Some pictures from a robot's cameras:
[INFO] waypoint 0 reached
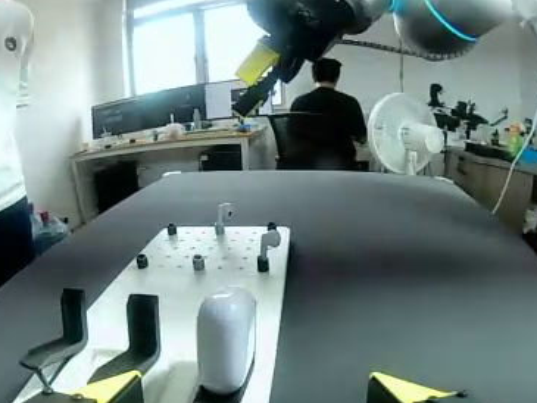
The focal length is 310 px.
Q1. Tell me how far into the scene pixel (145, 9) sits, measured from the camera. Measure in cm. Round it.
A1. 272 cm

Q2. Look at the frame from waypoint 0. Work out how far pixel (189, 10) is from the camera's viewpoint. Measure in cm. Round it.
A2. 270 cm

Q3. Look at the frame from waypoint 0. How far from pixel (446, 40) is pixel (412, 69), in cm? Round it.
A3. 267 cm

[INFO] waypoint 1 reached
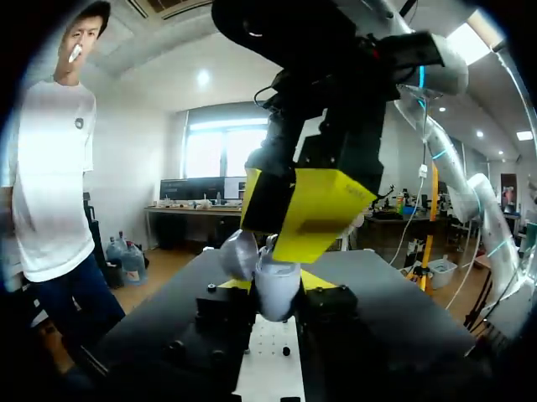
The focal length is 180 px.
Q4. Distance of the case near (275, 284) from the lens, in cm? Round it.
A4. 8 cm

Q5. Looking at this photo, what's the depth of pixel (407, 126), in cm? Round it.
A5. 253 cm

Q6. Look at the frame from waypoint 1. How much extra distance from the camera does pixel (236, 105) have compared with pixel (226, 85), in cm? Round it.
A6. 64 cm

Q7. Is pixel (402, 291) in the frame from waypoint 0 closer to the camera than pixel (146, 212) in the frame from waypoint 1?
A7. Yes

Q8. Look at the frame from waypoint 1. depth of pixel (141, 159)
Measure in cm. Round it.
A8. 211 cm

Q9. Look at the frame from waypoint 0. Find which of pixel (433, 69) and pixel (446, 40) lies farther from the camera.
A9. Pixel (433, 69)

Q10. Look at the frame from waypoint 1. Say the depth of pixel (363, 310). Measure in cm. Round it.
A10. 29 cm

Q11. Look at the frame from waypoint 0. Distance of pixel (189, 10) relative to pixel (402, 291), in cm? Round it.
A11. 334 cm

